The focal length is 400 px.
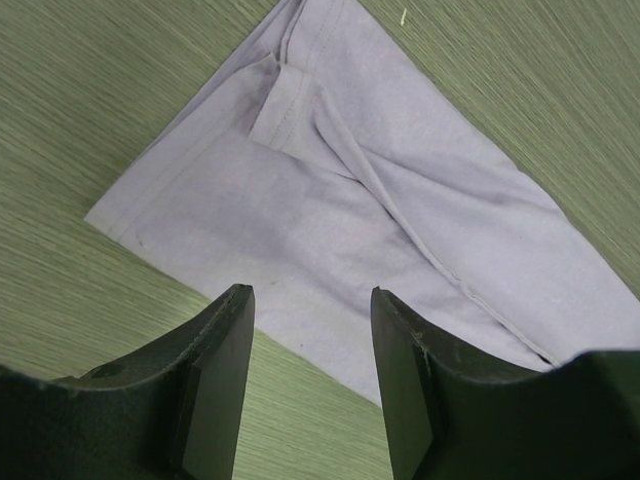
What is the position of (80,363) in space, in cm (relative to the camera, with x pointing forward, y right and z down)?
(22.1, -13.3, 6.8)

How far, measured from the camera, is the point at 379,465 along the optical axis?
311mm

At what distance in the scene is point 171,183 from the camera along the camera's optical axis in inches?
8.76

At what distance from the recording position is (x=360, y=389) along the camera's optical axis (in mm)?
290

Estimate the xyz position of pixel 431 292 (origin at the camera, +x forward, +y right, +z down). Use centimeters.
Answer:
(29.8, 8.3, 3.9)

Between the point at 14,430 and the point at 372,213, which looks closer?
the point at 14,430

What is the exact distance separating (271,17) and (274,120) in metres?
0.058

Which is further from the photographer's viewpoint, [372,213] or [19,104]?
[372,213]

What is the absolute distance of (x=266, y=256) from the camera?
250 mm

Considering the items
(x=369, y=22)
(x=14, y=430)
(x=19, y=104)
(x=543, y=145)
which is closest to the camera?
(x=14, y=430)

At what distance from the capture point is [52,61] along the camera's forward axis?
0.196m

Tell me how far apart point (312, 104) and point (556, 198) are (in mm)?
228

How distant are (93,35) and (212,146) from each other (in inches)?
3.02

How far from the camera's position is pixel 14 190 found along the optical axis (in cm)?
19.8

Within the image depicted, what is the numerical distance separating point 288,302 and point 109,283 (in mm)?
105

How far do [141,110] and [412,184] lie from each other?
0.172m

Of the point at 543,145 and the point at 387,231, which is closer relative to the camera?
the point at 387,231

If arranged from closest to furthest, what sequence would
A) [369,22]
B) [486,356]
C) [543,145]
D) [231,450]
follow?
[486,356], [231,450], [369,22], [543,145]

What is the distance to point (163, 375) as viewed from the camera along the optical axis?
0.065 meters

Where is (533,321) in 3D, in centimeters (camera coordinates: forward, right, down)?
(33.9, 18.1, 6.9)

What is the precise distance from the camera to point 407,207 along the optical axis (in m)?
0.278

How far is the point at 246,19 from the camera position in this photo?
225 millimetres

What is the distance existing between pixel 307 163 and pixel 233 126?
50 millimetres
